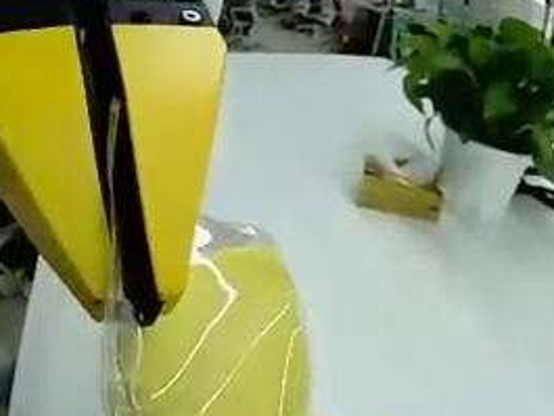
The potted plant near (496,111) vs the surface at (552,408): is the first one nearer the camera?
No

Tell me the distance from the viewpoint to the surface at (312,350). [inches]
Around 16 in

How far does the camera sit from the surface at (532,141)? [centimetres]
Around 55 cm

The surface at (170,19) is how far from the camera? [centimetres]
Around 8 cm

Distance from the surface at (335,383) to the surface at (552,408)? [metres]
Around 0.24 m

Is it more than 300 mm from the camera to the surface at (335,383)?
Yes

